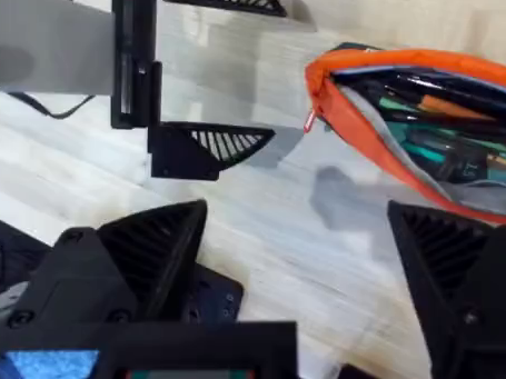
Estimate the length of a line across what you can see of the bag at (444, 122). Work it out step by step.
Real size ≈ 9.9 cm
Opposite edges: (409, 187), (481, 58)
Apparent size = √((481 − 409)² + (187 − 58)²) = 148 px
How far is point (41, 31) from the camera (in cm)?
22.2
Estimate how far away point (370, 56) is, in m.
0.29
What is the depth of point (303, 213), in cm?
42.4
